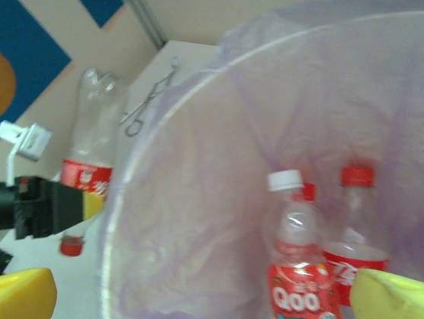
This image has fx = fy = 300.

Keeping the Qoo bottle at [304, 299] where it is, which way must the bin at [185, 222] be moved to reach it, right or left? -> right
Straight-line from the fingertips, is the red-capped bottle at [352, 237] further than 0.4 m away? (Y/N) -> N
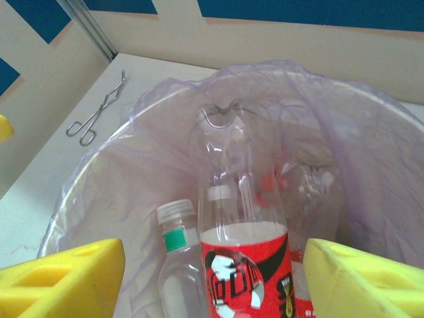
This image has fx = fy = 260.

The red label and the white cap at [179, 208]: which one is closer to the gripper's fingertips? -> the red label
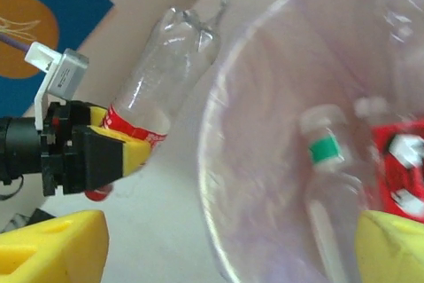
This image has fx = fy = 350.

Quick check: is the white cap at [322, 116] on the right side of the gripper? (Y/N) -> Y
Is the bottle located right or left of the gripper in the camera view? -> right
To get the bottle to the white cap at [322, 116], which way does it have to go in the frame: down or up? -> up
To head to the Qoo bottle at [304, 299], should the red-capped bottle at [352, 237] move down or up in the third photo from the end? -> down
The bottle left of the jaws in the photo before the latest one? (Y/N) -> N
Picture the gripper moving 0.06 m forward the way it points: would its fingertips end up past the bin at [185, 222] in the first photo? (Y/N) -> N
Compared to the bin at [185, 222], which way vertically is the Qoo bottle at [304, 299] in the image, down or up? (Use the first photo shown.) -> down
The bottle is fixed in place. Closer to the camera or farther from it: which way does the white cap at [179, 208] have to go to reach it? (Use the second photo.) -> closer
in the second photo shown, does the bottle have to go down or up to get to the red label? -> down
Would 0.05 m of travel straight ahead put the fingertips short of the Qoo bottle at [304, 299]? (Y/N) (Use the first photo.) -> Y
